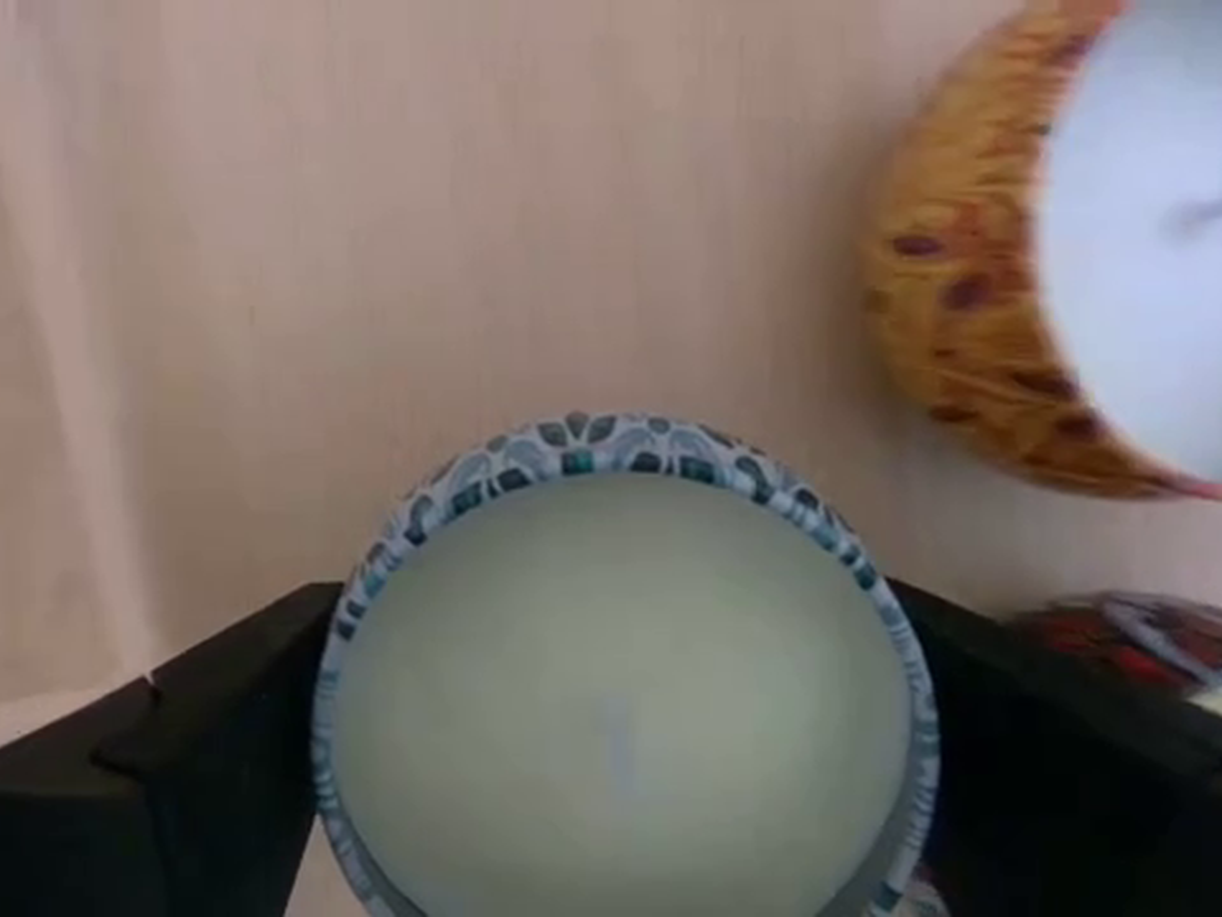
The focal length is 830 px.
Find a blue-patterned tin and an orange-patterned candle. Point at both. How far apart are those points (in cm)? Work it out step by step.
Blue-patterned tin: pixel (625, 689), depth ≈ 7.8 cm
Orange-patterned candle: pixel (1108, 243), depth ≈ 8.7 cm
Offset across the image ≈ 6.9 cm
Depth offset = 8.7 - 7.8 = 0.9 cm
Total distance = √(offset across the image² + depth offset²) = √(6.9² + 0.9²) = 7.0 cm
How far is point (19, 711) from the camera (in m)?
0.26
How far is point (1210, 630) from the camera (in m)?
0.10
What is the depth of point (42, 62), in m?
0.23
